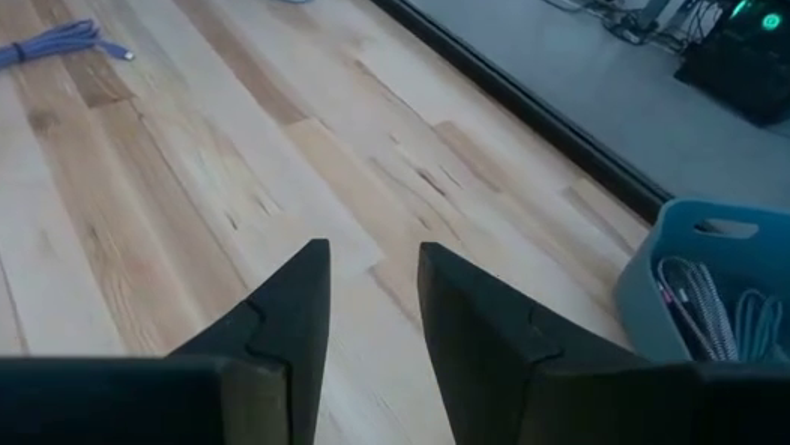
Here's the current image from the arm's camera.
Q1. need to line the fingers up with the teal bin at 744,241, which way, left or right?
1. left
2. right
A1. 2. right

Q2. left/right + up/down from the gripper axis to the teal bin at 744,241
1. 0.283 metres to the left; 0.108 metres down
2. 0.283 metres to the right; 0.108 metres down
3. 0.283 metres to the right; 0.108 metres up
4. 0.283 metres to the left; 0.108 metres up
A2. 2. 0.283 metres to the right; 0.108 metres down

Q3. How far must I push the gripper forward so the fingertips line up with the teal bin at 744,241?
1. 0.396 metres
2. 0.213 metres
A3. 2. 0.213 metres

